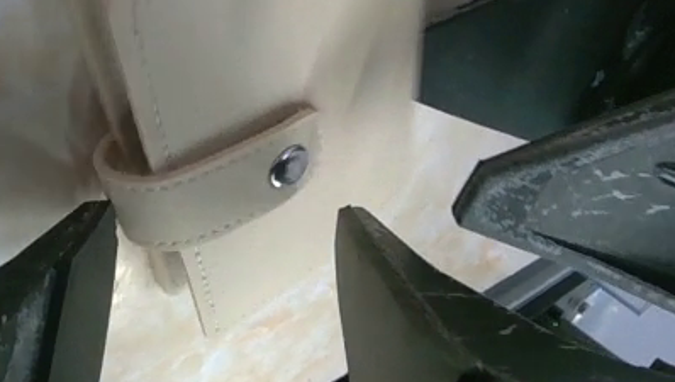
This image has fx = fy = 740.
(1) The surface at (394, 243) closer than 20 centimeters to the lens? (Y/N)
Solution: Y
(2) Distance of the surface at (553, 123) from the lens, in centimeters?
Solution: Close to 21.9 centimeters.
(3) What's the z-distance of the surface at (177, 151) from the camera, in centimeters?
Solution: Close to 13.3 centimeters.
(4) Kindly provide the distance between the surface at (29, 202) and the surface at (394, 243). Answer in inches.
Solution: The distance is about 2.7 inches.
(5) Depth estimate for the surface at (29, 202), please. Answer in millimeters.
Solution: Looks like 136 millimeters.
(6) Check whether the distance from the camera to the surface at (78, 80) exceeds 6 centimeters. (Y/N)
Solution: Y
